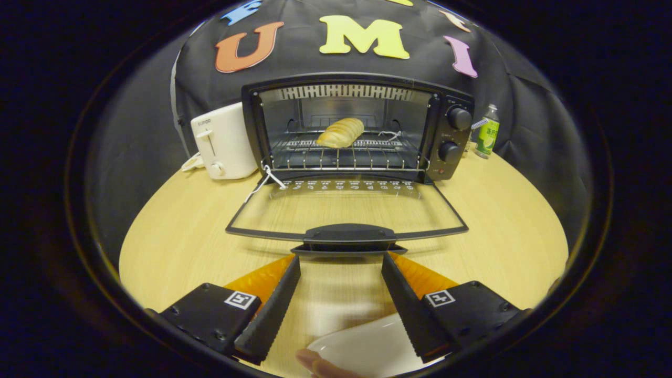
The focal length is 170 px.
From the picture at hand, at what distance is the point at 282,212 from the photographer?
0.720 feet

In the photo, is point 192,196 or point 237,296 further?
point 192,196

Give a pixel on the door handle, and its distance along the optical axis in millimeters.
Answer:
[349, 233], 143 millimeters

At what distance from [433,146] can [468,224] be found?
143 millimetres

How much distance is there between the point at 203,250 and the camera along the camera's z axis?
0.164 m

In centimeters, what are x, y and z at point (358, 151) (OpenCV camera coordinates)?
(3.4, -9.1, 29.8)

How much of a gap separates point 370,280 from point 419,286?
0.242 ft

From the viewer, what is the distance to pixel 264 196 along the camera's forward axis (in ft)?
0.817

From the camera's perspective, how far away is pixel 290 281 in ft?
0.356

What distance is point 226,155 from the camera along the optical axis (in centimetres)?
24.8

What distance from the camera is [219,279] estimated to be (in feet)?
0.444

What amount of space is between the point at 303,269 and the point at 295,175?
0.542 feet

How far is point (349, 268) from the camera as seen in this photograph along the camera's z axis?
6.33 inches

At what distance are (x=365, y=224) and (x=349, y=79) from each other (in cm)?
18.7

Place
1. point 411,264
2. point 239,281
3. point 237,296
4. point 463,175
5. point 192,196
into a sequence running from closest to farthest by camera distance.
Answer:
point 237,296 → point 239,281 → point 411,264 → point 192,196 → point 463,175

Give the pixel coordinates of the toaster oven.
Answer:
(357, 126)

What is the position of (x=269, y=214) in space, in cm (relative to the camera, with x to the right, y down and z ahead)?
(-9.5, 2.9, 21.5)

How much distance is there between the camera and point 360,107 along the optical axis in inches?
14.30

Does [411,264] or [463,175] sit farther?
[463,175]
